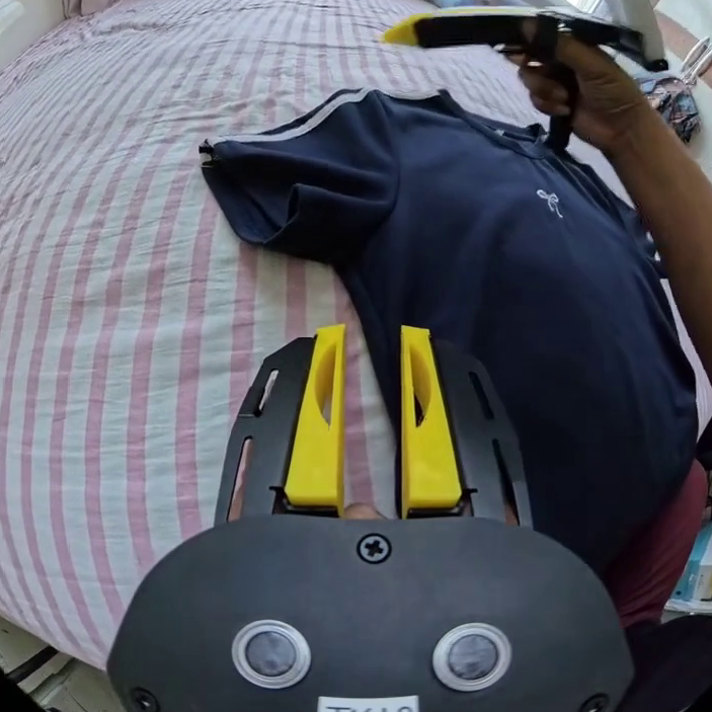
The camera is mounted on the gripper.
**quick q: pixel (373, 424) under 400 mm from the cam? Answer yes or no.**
Yes

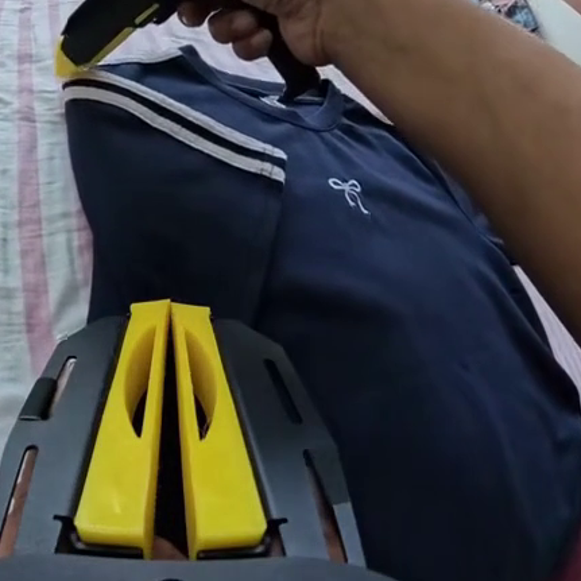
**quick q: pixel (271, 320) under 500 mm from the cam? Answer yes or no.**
Yes

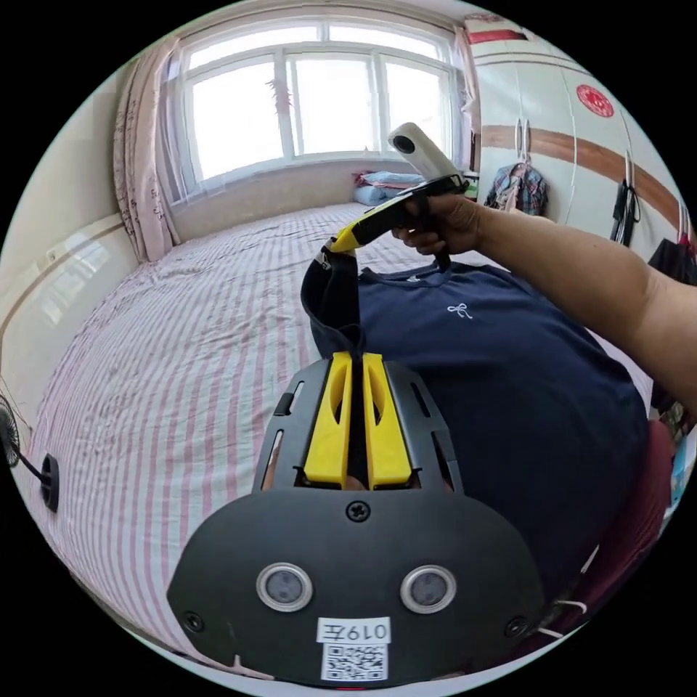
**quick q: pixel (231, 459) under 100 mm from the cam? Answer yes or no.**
No

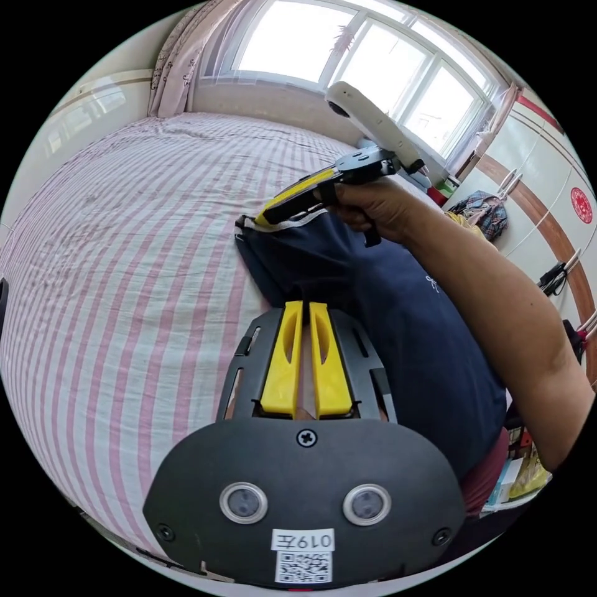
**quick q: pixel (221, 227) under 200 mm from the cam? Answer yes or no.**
No

